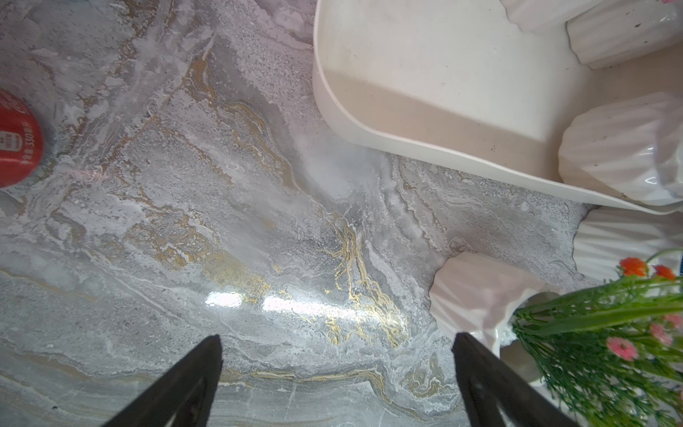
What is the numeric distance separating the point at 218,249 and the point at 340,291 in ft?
0.39

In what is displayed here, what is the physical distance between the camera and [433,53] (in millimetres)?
226

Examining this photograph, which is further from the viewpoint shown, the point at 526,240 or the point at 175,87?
the point at 526,240

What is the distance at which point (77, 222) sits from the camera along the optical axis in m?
0.18

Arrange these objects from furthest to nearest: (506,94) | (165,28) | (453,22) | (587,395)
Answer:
(506,94), (453,22), (165,28), (587,395)

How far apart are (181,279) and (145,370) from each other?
8.0 centimetres

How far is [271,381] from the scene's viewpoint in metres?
0.23

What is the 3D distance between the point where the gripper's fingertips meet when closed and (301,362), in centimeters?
17.0

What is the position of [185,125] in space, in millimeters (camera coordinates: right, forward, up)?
(-122, 191, 63)

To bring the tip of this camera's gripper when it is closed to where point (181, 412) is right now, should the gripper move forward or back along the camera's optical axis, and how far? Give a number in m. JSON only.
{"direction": "back", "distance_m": 0.019}

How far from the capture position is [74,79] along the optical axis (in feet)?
0.57

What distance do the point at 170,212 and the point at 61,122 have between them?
0.09 meters

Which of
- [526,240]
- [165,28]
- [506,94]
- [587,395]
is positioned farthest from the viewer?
[526,240]

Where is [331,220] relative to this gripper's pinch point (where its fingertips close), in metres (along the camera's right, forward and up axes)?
(-0.007, 0.131, 0.041)

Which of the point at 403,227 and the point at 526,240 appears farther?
the point at 526,240

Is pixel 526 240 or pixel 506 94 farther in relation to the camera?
pixel 526 240

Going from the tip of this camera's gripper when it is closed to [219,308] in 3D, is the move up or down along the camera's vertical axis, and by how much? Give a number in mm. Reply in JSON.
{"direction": "down", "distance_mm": 32}

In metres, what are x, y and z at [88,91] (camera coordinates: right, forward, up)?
(-0.184, 0.176, 0.081)

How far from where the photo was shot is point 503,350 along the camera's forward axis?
0.22 meters

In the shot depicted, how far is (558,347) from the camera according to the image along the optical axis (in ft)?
0.55

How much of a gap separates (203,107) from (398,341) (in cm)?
27.8

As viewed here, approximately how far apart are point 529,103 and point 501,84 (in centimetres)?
4.0

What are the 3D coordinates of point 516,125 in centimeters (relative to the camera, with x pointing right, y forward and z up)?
(18.9, 25.5, 8.4)

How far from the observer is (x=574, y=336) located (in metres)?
0.16

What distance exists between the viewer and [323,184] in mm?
221

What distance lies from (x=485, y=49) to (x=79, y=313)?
1.378ft

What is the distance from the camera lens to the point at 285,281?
223 millimetres
